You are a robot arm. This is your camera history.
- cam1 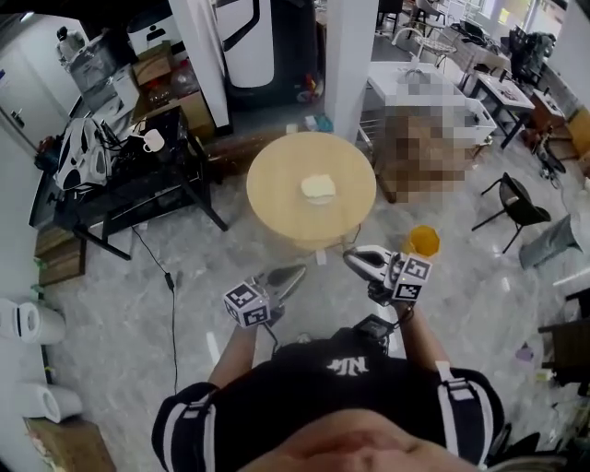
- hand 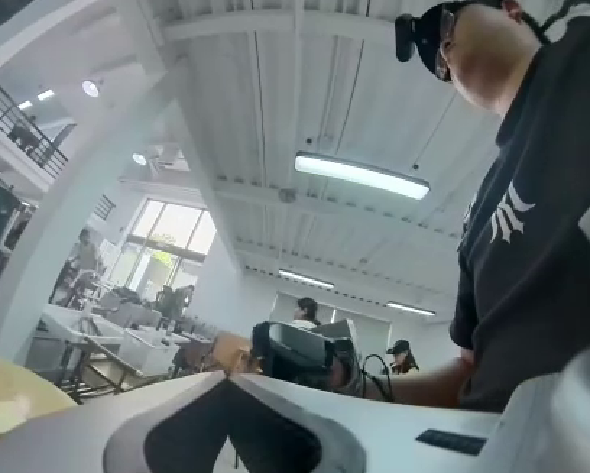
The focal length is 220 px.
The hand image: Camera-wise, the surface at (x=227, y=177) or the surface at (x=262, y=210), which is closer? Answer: surface at (x=227, y=177)
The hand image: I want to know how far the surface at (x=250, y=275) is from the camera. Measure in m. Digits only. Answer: 4.8
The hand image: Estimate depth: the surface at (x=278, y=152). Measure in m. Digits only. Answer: 2.2
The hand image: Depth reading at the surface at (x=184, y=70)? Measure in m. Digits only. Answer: 1.4
